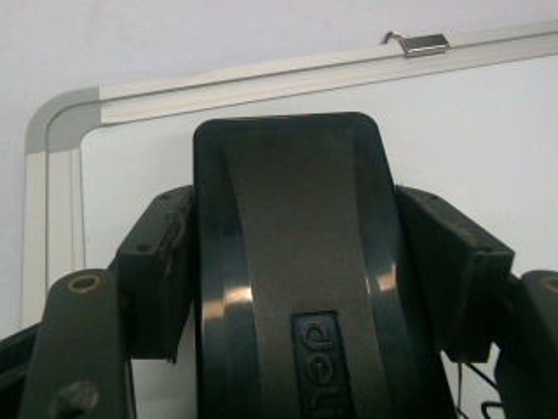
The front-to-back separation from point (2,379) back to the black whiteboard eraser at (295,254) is 2.1 cm.
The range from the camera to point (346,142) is 9.2 cm.
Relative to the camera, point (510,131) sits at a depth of 14.7 cm.
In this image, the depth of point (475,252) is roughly 6.7 cm.
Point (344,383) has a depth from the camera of 6.9 cm.
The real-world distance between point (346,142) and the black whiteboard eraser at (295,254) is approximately 3.1 cm.
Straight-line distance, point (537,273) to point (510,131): 9.7 cm.
